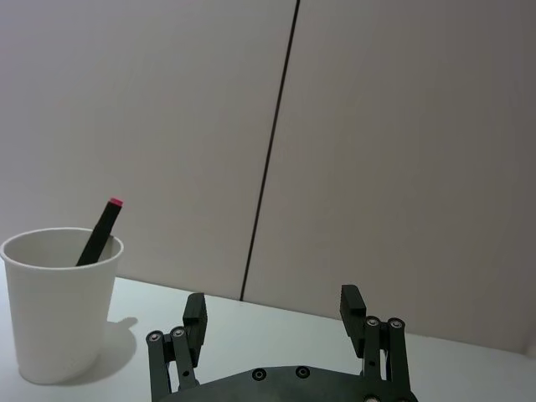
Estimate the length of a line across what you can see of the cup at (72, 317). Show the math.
Real span ≈ 13.5 cm
Opposite edges: (58, 228), (81, 373)
Apparent span = √((81 - 58)² + (373 - 228)²) = 147 px
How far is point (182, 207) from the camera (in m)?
0.446
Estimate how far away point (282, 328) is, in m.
0.424
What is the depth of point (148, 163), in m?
0.428
